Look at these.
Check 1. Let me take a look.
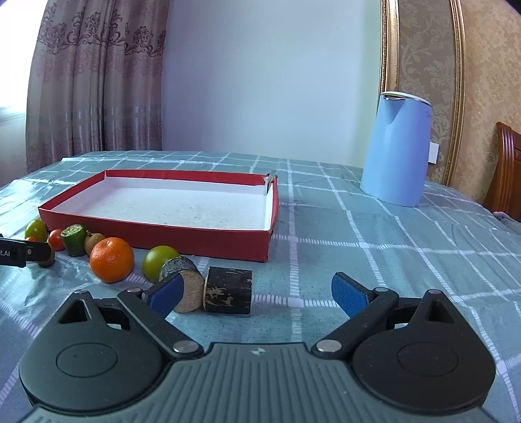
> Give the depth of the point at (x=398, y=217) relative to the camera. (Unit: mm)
376
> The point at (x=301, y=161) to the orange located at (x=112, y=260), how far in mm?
618
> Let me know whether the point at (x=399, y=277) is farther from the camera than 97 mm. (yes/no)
Yes.
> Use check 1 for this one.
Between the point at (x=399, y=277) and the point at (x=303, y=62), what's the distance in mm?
1116
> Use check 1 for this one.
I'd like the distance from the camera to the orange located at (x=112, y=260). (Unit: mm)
181
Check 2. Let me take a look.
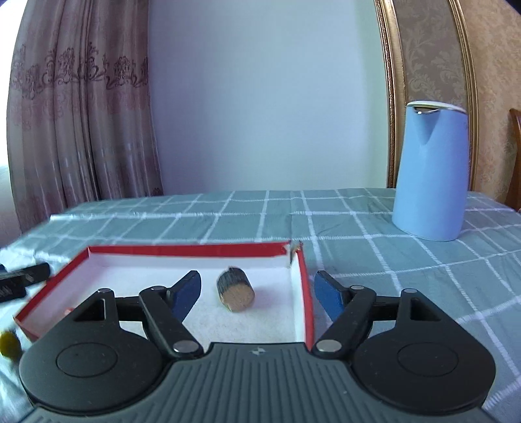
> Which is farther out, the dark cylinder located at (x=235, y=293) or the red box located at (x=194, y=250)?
red box
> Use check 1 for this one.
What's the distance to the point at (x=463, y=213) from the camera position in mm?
440
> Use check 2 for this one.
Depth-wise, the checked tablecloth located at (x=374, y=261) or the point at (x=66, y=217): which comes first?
checked tablecloth located at (x=374, y=261)
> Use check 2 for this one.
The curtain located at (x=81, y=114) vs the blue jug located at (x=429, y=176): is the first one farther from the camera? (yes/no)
Yes.
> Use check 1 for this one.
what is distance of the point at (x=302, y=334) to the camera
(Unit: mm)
158
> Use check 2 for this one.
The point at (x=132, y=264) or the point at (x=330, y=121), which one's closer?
point at (x=132, y=264)
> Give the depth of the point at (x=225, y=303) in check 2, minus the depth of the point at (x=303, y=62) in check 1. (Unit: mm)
-757
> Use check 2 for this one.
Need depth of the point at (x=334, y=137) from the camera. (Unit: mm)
977
